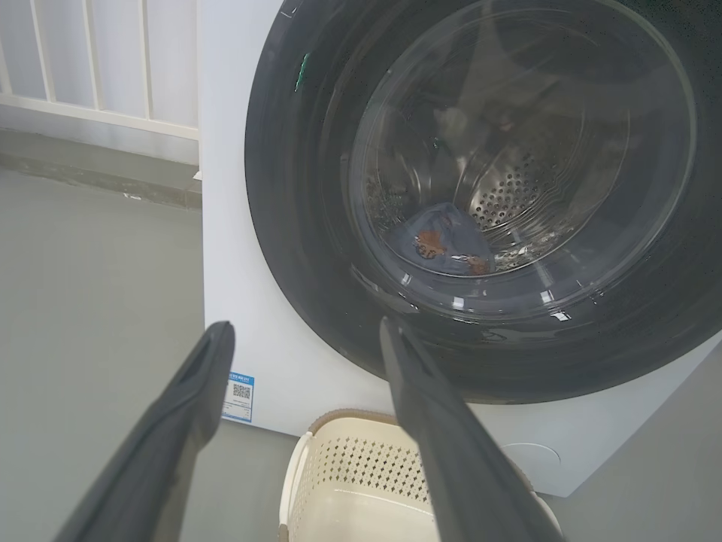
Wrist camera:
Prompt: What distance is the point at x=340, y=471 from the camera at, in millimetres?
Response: 501 mm

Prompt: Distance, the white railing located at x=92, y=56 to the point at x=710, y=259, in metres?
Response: 1.31 m

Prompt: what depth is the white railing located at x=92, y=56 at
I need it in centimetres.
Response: 89 cm

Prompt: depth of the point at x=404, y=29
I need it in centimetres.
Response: 29 cm

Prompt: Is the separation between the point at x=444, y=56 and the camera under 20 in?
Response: yes

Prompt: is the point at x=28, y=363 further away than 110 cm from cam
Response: no

